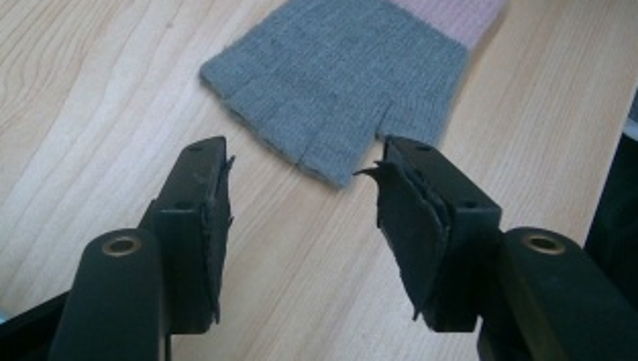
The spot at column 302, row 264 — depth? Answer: 19.6 cm.
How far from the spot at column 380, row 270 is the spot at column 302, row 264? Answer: 3.5 cm.
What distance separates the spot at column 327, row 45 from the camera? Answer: 23.8 cm.
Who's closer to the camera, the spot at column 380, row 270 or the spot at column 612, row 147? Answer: The spot at column 380, row 270.
